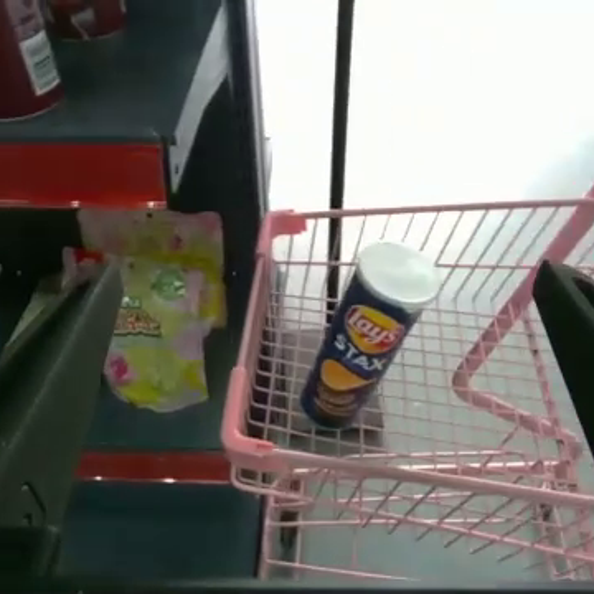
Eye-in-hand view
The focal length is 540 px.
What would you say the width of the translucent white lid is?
The translucent white lid has a width of 6.5 centimetres.
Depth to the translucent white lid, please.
Looking through the camera, the translucent white lid is about 41.7 centimetres away.
